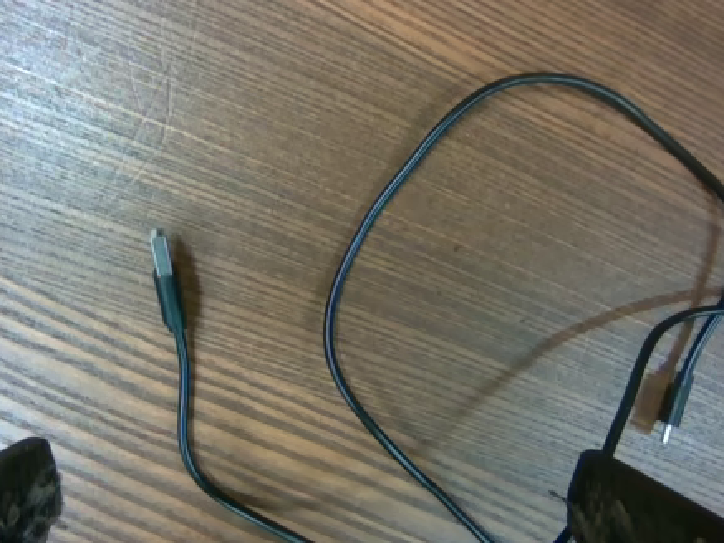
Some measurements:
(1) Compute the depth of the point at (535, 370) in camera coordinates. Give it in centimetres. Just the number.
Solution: 20.1
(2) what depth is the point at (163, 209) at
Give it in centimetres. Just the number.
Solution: 17.0
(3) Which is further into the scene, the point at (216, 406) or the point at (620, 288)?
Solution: point at (620, 288)
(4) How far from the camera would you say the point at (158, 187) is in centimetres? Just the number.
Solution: 17.0
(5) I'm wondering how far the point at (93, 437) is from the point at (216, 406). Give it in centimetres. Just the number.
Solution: 4.1
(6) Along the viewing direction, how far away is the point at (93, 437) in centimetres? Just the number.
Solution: 17.0
